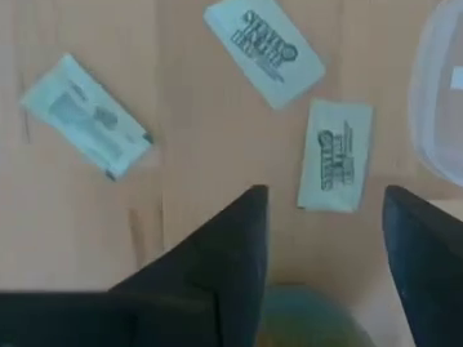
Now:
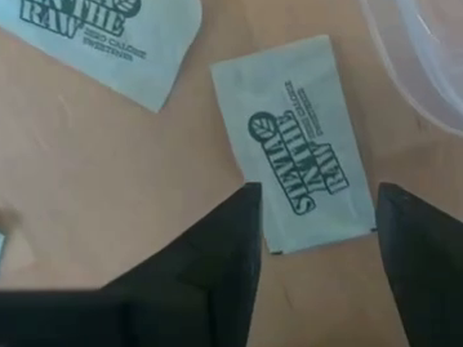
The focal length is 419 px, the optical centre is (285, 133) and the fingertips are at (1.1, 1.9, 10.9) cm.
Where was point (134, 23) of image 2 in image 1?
[286, 65]
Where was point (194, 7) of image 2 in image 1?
[319, 69]
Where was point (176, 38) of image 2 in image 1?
[303, 79]
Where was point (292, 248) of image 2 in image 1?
[310, 208]
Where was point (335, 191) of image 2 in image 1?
[345, 183]
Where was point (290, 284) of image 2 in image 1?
[300, 228]
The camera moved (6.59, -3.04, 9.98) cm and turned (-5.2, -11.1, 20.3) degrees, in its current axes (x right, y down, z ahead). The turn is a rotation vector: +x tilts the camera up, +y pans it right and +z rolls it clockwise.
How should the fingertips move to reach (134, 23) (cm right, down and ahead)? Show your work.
Same point in image 1: (286, 65)
Lens distortion: small
With the camera's turn undone = (286, 65) rotated by (5.2, 11.1, -20.3) degrees = (336, 14)
Disparity in x = 336 − 134 = 202 px
Pixels from centre = 336 − 285 = 51 px
Depth = (focal length × move right − pixels from centre × move ahead) ÷ disparity = (419 × 6.59 − 51 × 9.98) ÷ 202 = (2761.21 − 508.98) ÷ 202 = 2252.23 ÷ 202 = 11.1 cm
Right of the camera = (x − centre x) × depth ÷ focal length = (134 − 285) × 11.1 ÷ 419 = -4.0 cm
Down from the camera = (y − centre y) × depth ÷ focal length = (23 − 133) × 11.1 ÷ 419 = -2.9 cm
From the fingertips = (right, down, depth) − fingertips = (-4.0, -2.9, 11.1) − (1.1, 1.9, 10.9) = (-5.1, -4.8, 0.2) cm
Between the fingers? no
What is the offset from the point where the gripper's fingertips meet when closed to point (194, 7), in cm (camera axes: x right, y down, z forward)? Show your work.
Same point in image 1: (319, 69)
Lens distortion: small
With the camera's turn undone = (319, 69) rotated by (5.2, 11.1, -20.3) degrees = (370, 5)
Disparity in x = 370 − 194 = 176 px
Pixels from centre = 370 − 285 = 85 px
Depth = (focal length × move right − pixels from centre × move ahead) ÷ disparity = (419 × 6.59 − 85 × 9.98) ÷ 176 = (2761.21 − 848.3) ÷ 176 = 1912.91 ÷ 176 = 10.9 cm
Right of the camera = (x − centre x) × depth ÷ focal length = (194 − 285) × 10.9 ÷ 419 = -2.4 cm
Down from the camera = (y − centre y) × depth ÷ focal length = (7 − 133) × 10.9 ÷ 419 = -3.3 cm
From the fingertips = (right, down, depth) − fingertips = (-2.4, -3.3, 10.9) − (1.1, 1.9, 10.9) = (-3.5, -5.2, 0.0) cm
Between the fingers? no
